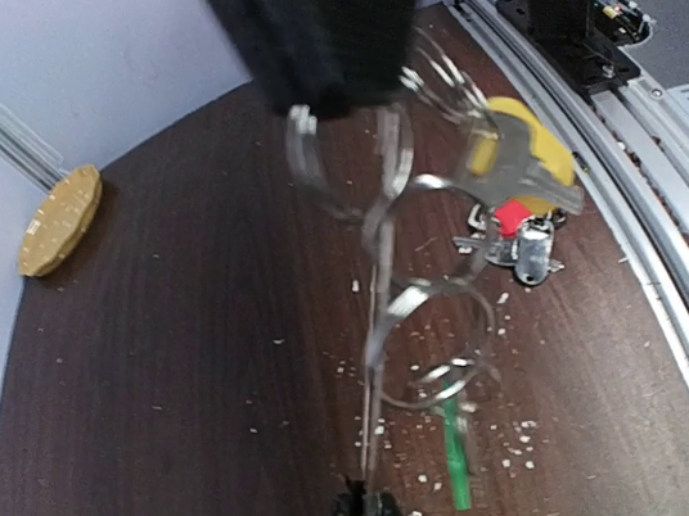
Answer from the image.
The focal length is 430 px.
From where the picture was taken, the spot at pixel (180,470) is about 28cm away.
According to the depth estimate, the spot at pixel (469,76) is 38cm from the camera.
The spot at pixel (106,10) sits 47cm from the camera.
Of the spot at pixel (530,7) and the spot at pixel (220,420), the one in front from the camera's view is the spot at pixel (220,420).
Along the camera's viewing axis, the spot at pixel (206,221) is 41cm out.
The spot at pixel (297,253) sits 34cm from the camera.
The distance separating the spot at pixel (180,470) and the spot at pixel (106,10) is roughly 57cm.
